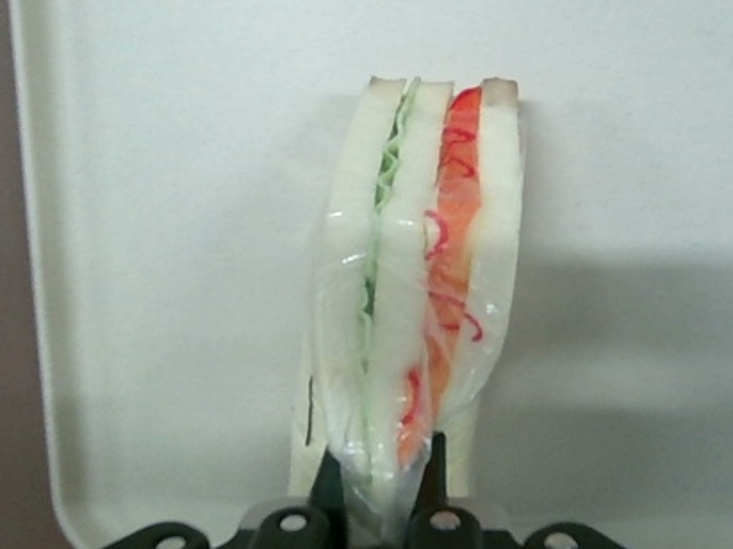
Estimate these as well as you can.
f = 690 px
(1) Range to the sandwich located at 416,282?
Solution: 15.3 centimetres
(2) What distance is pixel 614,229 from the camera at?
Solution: 22.8 centimetres
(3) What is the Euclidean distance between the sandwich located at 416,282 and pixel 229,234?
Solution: 11.4 centimetres
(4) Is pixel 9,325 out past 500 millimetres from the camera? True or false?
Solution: False
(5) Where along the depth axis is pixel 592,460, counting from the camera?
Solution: 24.5 centimetres
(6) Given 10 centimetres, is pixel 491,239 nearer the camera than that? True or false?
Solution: False
